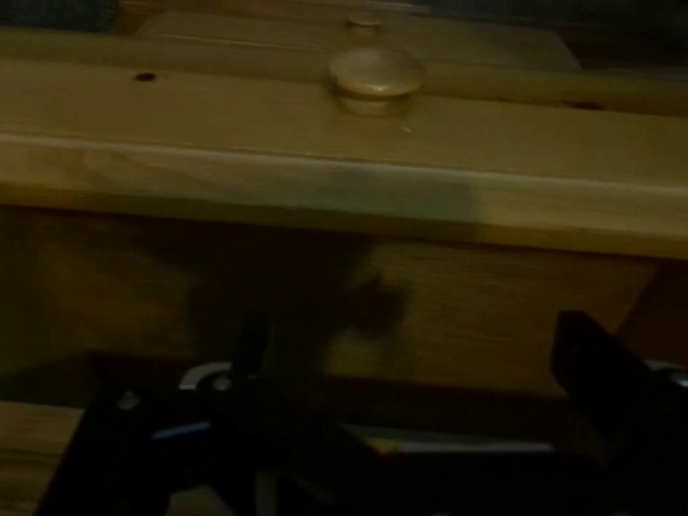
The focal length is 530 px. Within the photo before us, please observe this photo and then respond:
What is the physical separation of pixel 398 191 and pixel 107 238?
27.2 cm

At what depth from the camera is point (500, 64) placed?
0.623 metres

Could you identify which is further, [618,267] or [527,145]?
[618,267]

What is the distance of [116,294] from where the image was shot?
17.22 inches

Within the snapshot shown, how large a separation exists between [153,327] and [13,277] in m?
0.122

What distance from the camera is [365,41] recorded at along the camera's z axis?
0.631 metres

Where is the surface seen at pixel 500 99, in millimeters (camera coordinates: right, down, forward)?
(82, -83, 281)

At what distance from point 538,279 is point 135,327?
0.344 meters

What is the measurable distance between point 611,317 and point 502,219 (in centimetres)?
26.4

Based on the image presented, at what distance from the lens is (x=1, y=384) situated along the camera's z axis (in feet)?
1.227

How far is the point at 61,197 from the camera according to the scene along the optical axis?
0.203m

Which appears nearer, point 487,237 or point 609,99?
point 487,237

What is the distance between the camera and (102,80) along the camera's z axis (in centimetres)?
25.5

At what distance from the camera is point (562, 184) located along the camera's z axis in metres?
0.225

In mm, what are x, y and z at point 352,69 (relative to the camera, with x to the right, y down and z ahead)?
(4, -87, 244)

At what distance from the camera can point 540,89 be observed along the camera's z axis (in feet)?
0.976

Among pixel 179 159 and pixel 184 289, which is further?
pixel 184 289

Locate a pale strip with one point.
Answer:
(471, 447)
